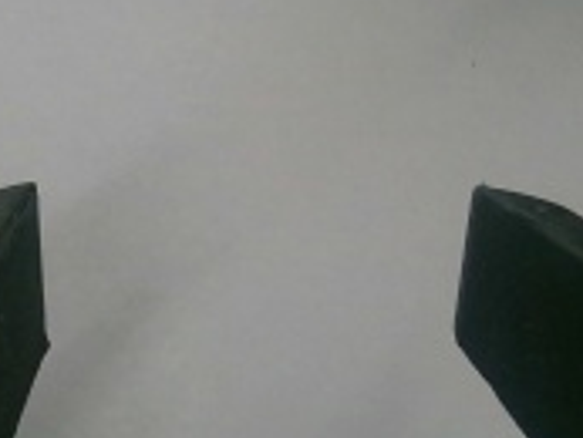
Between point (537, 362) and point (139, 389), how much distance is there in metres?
0.085

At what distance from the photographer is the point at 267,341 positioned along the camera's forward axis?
0.561ft

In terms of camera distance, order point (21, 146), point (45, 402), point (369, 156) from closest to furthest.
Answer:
point (45, 402) → point (21, 146) → point (369, 156)

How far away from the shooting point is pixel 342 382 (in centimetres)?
17.6

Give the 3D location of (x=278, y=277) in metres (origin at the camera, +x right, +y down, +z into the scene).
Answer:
(-0.004, 0.014, 0.180)

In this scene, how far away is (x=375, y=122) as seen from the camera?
0.726 feet

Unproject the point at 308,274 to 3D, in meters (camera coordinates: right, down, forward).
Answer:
(0.003, 0.014, 0.185)

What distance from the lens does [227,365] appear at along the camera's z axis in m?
0.163

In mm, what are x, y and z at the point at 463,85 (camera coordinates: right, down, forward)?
(54, -43, 249)

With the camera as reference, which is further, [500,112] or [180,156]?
[500,112]

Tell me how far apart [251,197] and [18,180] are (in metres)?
0.058

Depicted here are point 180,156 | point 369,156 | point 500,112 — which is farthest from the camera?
point 500,112

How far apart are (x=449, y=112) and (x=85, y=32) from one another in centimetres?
11.6

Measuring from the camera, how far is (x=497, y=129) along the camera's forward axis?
9.70 inches

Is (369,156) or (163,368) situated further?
(369,156)

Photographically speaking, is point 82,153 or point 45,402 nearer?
point 45,402

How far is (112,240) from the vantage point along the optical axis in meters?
0.163

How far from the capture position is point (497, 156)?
0.788 feet

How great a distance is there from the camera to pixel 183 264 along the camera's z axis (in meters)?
0.169

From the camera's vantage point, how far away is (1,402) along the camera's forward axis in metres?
0.082

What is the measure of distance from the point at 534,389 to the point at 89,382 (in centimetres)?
8.8

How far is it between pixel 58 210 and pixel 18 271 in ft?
0.236

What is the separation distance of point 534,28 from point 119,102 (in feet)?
0.557
